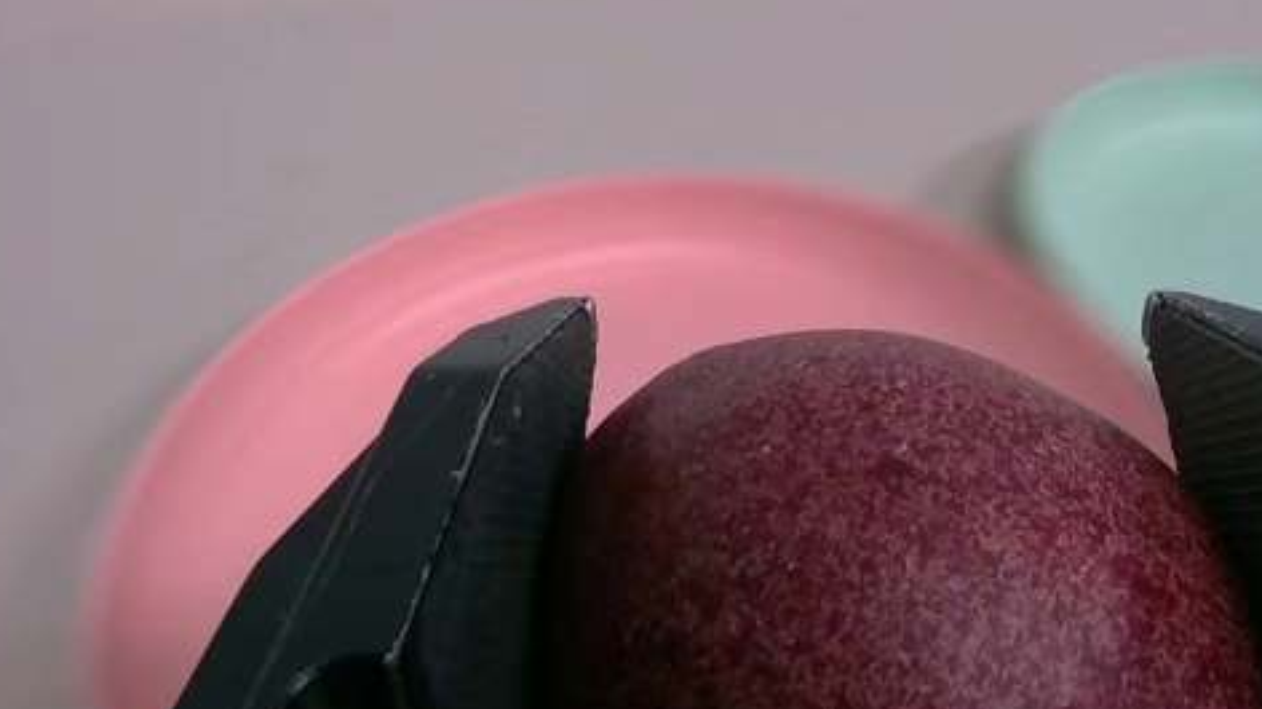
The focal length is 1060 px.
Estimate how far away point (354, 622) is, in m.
0.059
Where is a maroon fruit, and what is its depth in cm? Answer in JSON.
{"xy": [889, 616], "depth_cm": 6.6}
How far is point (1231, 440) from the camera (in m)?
0.084
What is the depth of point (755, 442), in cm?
7.7
